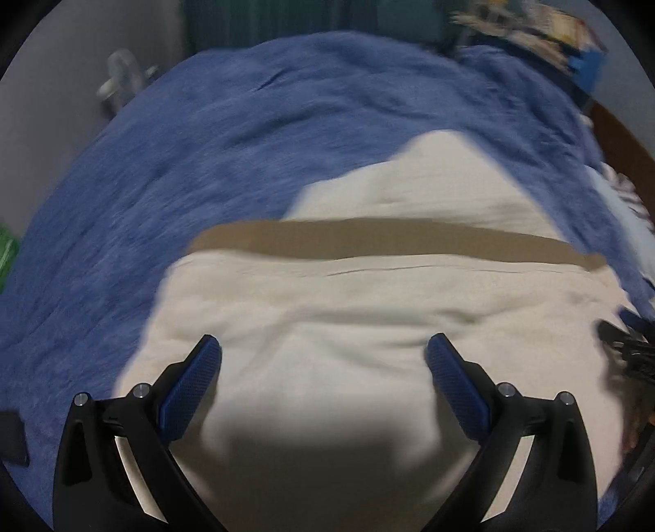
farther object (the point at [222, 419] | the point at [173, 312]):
the point at [173, 312]
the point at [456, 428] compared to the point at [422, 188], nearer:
the point at [456, 428]
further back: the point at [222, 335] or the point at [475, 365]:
the point at [222, 335]
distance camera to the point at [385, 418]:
8.8 centimetres
